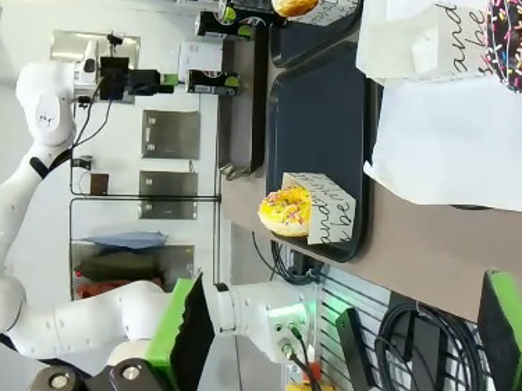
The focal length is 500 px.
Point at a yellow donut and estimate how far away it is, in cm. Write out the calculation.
Pixel: (283, 212)
Opposite edges: (284, 188), (284, 235)
Size in pixels = 235 − 188 = 47 px
True size ≈ 5.7 cm
Depth = focal length × true size ÷ size in pixels = 500 × 5.7 ÷ 47 = 60.6 cm
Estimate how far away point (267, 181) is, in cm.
85.6
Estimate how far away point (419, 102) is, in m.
0.44
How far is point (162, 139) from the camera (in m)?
4.21
